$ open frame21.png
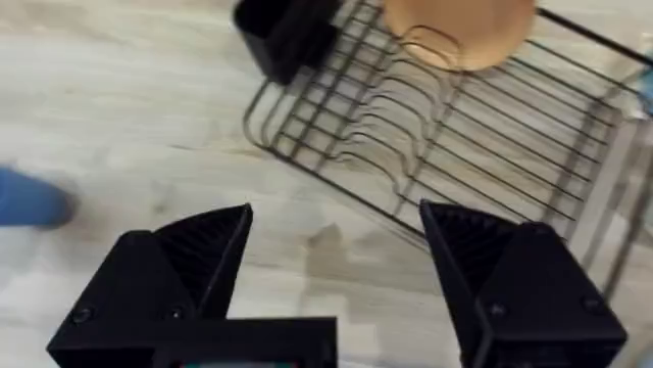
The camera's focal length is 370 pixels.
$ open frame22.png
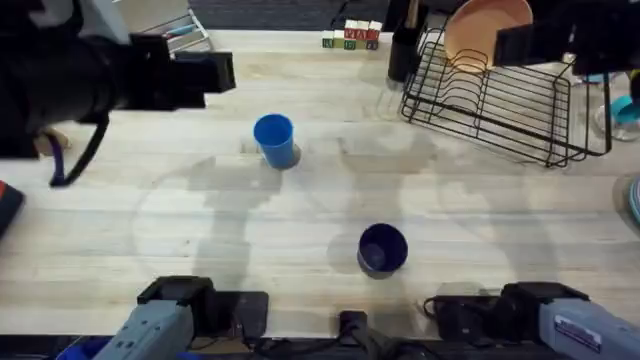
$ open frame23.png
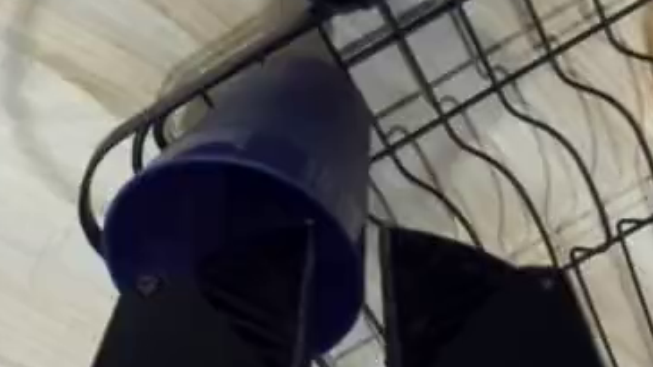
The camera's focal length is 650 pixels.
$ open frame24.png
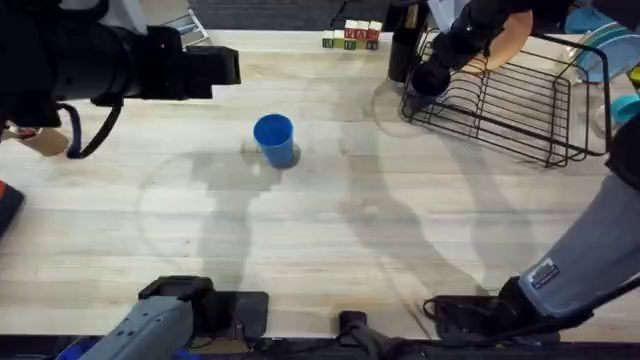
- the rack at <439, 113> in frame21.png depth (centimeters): 49.7
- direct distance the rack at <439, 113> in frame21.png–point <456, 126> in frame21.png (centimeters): 2.9
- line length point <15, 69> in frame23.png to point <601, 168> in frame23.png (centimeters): 27.9
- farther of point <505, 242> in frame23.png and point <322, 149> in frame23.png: point <505, 242> in frame23.png
